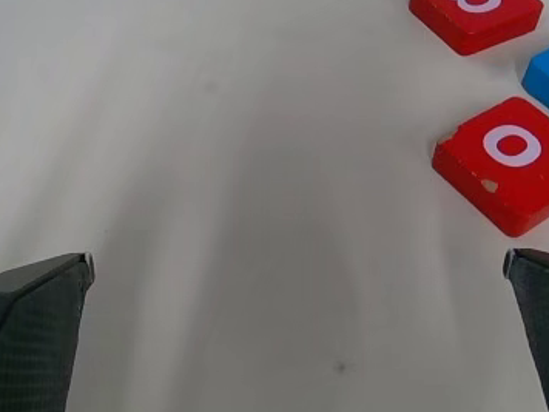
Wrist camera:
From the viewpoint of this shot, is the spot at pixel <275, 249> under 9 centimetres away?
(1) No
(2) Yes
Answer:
1
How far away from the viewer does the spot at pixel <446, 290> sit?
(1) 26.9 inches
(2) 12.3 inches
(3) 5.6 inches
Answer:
3
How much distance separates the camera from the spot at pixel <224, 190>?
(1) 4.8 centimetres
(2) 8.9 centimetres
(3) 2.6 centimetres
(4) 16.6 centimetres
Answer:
4
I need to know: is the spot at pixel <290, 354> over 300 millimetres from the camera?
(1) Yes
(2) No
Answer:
2
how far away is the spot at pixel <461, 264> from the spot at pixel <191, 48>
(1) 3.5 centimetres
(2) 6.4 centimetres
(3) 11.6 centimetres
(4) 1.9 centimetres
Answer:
3
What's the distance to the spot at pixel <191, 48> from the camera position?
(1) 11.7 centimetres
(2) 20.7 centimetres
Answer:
2
